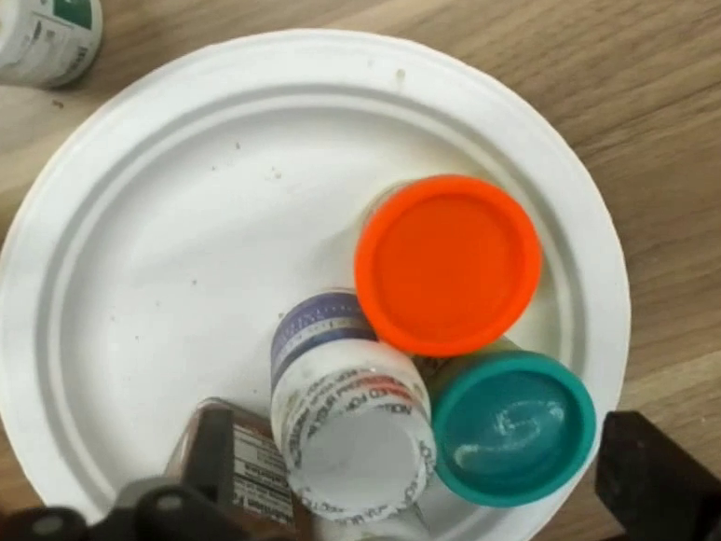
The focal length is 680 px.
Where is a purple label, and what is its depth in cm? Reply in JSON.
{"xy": [356, 429], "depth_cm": 17.2}
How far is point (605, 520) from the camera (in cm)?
28.6
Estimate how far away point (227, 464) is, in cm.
13.4
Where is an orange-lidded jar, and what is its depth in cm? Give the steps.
Position in the image: (447, 266)
Edges: (354, 266), (542, 266)
Size in pixels = 542 - 354 = 188 px
True size ≈ 5.2 cm
Distance = focal length · true size / size in pixels = 680 · 5.2 / 188 = 18.8 cm
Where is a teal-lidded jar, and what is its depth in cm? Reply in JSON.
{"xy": [514, 429], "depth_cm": 20.8}
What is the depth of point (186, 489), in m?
0.119
